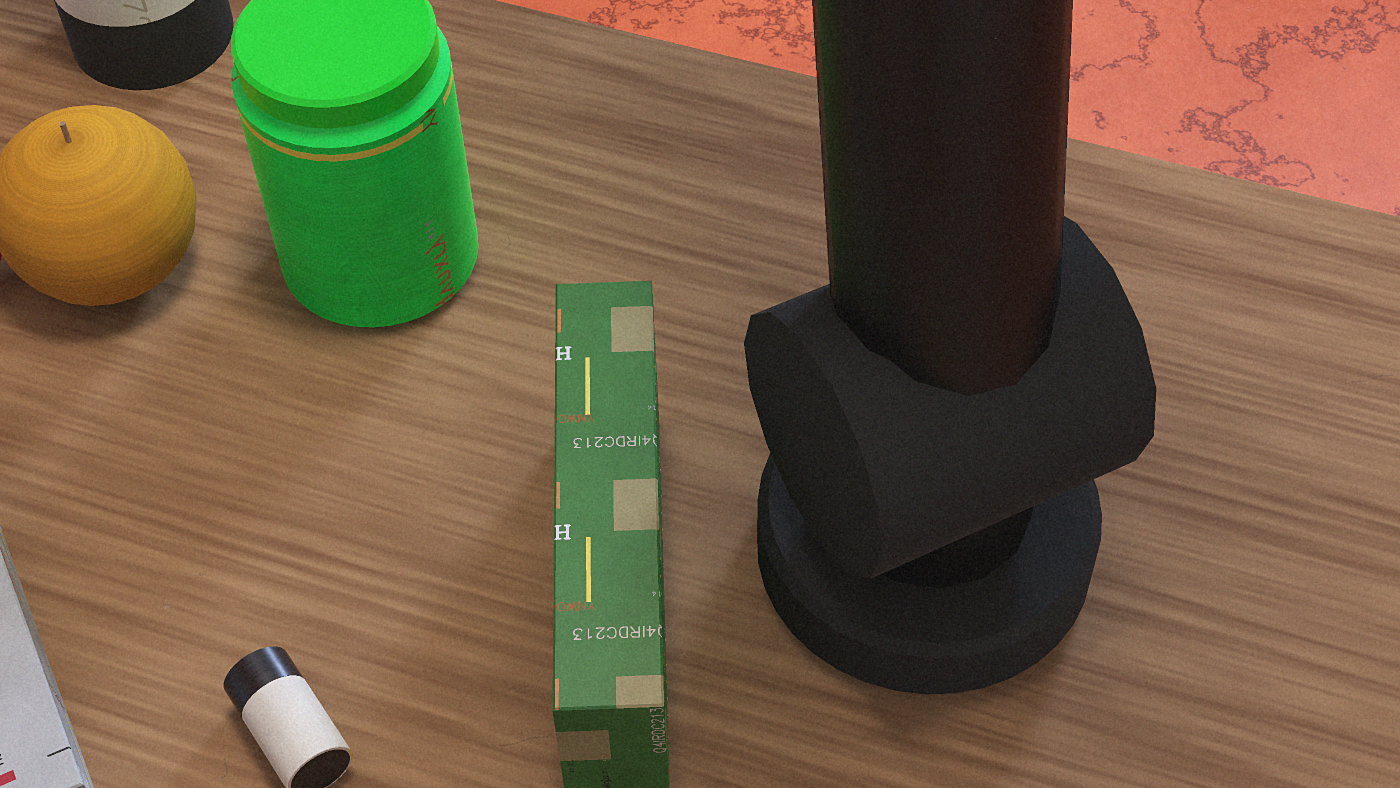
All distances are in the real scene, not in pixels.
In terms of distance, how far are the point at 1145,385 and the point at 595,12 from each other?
132.7cm

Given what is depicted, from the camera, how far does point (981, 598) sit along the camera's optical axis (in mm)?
746

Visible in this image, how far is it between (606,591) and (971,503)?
0.124 metres

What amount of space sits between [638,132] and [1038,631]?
317mm

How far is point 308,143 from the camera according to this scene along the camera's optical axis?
77.5 centimetres

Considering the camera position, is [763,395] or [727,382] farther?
[727,382]

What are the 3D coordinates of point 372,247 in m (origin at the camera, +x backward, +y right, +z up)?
(-0.822, -0.130, 0.058)

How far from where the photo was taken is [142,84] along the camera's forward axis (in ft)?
3.123

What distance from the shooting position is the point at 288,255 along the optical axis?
0.845 m

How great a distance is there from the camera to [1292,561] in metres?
0.795

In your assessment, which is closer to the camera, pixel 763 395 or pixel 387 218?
pixel 763 395

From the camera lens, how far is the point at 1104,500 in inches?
31.99

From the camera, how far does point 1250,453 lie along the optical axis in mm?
825

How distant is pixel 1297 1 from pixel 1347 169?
0.213 m

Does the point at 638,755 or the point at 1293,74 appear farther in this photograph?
the point at 1293,74

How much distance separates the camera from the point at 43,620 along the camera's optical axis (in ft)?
2.581

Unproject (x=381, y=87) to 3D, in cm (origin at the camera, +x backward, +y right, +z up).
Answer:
(-76.6, -11.8, 11.4)
